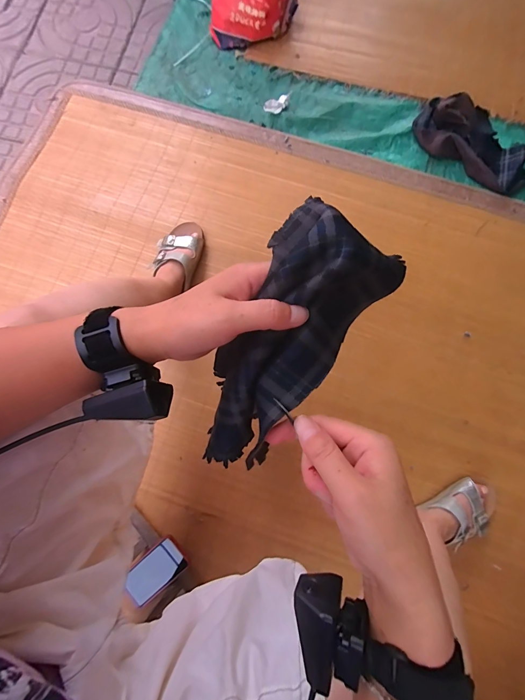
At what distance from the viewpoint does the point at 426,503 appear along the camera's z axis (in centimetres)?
71.6

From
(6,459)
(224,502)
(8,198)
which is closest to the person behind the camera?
(6,459)

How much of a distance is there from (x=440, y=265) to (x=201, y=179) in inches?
27.88

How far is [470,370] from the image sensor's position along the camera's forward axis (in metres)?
0.807

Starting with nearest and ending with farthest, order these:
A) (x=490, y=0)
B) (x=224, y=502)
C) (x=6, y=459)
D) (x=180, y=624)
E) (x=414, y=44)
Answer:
1. (x=6, y=459)
2. (x=180, y=624)
3. (x=224, y=502)
4. (x=414, y=44)
5. (x=490, y=0)

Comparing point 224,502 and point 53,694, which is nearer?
point 53,694

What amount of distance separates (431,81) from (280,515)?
51.77 inches

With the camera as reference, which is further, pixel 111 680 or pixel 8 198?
pixel 8 198

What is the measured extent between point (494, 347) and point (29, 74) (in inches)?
62.59

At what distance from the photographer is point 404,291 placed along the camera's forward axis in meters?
0.860

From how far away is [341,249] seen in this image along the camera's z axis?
0.703ft

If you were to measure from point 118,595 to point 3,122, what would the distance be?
1.301m

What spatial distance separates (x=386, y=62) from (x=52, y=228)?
1121mm

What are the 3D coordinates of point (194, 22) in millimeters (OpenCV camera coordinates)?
(-226, -1087, 1066)

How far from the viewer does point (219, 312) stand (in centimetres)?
21.7

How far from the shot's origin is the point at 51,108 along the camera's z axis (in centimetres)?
96.9

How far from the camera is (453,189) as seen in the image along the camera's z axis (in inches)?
35.46

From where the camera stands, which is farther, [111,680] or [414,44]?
[414,44]

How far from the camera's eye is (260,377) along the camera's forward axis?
0.817ft

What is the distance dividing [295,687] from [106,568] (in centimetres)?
26.7

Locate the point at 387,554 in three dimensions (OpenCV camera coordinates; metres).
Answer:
(0.073, 0.119, 0.183)

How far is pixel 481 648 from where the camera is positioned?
0.691m

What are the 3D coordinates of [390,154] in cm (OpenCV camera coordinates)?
(37.2, -56.9, 92.7)
